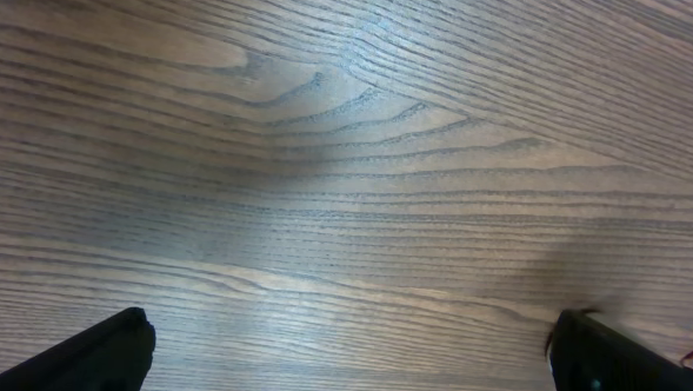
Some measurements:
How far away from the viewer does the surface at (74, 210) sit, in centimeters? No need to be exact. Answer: roughly 20 centimeters
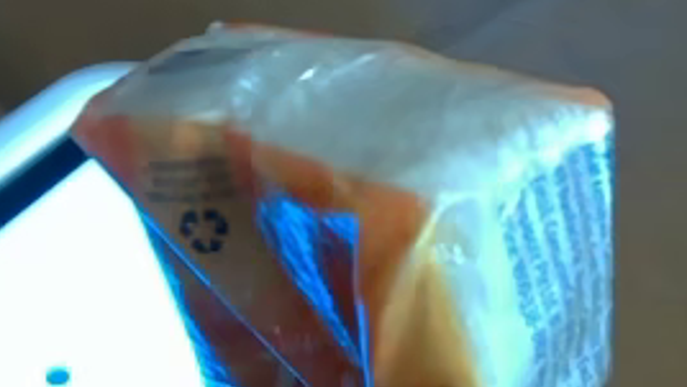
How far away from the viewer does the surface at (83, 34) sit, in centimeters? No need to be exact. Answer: roughly 25 centimeters
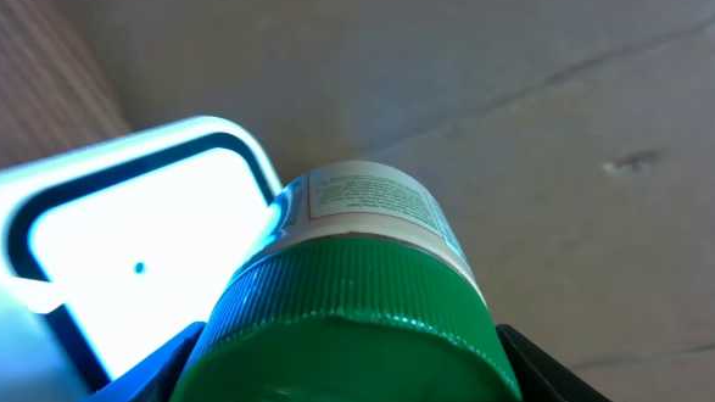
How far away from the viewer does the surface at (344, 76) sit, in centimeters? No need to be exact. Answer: roughly 19 centimeters
